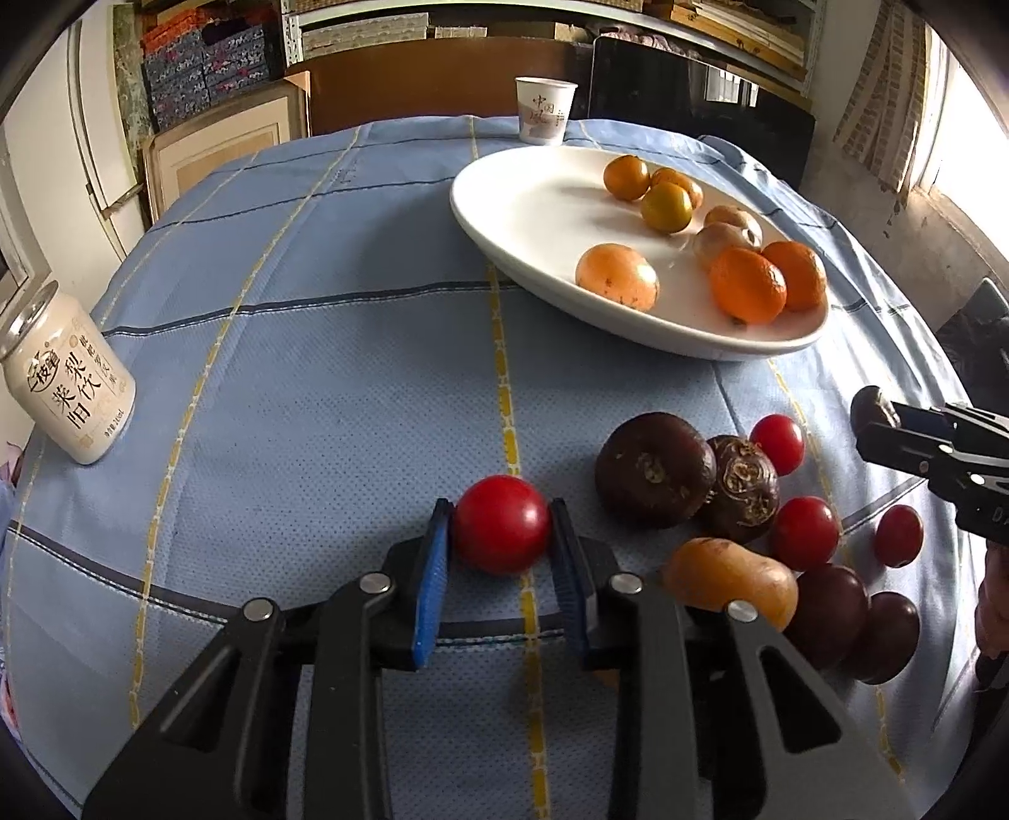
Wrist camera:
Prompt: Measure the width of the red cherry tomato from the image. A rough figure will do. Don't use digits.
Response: twenty-seven millimetres

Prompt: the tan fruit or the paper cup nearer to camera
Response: the tan fruit

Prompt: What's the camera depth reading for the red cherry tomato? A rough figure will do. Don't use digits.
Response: one hundred three millimetres

